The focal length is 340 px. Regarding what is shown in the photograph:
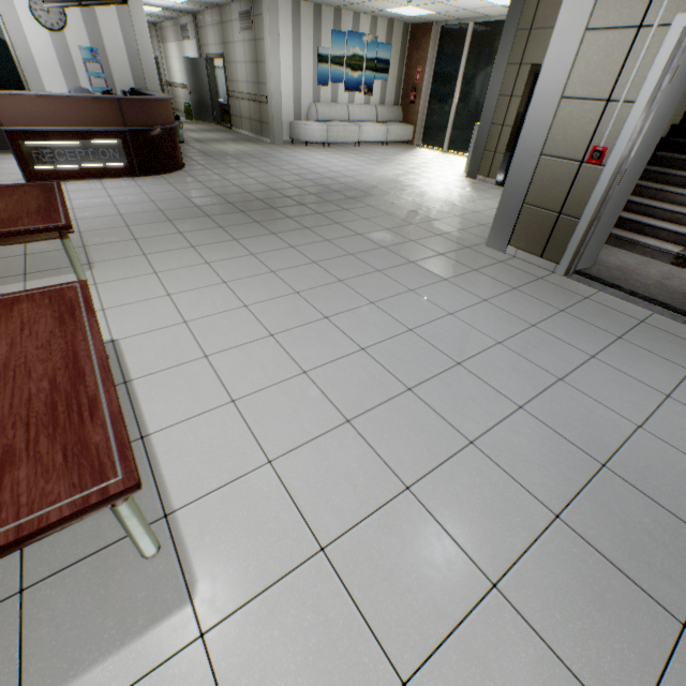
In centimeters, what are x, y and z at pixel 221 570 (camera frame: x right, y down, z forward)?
(-48, 91, 136)

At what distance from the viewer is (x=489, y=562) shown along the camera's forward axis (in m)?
1.45

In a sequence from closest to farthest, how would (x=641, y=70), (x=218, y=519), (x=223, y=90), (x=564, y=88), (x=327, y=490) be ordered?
(x=218, y=519)
(x=327, y=490)
(x=641, y=70)
(x=564, y=88)
(x=223, y=90)

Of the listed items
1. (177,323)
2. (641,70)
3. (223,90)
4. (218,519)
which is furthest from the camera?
(223,90)

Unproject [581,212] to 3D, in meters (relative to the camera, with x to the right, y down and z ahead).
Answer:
(2.47, -1.35, 3.56)

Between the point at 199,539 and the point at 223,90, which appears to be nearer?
the point at 199,539

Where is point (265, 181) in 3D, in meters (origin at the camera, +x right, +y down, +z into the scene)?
(-1.50, -3.11, 6.61)

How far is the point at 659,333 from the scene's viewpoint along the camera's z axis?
3.02 metres

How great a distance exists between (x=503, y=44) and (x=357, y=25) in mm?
5642

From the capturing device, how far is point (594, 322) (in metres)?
3.11

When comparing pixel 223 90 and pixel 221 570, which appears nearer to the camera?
pixel 221 570

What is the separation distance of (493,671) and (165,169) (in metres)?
7.95

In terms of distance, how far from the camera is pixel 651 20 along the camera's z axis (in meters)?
2.77

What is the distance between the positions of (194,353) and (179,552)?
133 cm

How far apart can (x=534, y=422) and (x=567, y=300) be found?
193 centimetres

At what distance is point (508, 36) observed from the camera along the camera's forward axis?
660cm

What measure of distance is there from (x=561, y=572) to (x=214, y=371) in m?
2.10

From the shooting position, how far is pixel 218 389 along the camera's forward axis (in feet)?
7.06

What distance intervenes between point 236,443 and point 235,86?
13633 millimetres

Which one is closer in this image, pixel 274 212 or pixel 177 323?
pixel 177 323

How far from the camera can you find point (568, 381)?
7.97 feet

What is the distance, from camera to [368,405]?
2119mm

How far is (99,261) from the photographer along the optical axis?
3471mm
